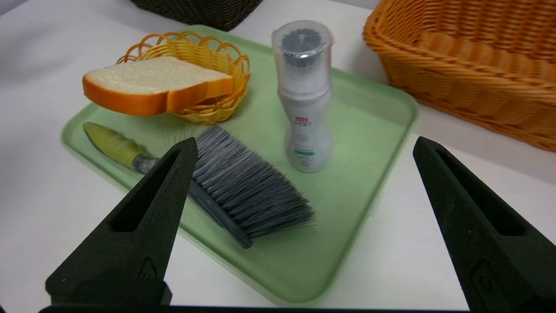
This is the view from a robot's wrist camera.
What is the distance between the spot at pixel <38, 113> and the spot at pixel <158, 227>, measured point to point in mm? 449
Work out how far the spot at pixel <201, 65> is from the spot at pixel <197, 109>. Use mm. 108
Is the spot at pixel <134, 200> more remote from the camera than the spot at pixel <485, 174>? Return a boolean. False
Is the spot at pixel <38, 113> more remote from the camera than the spot at pixel <397, 278>? Return a boolean. True
Can you tell how much farther the camera is from the spot at pixel <201, 65> than from the spot at pixel <197, 109> in mm? 79
I want to know how far the spot at pixel <158, 227> is from the camera. Use mm. 80
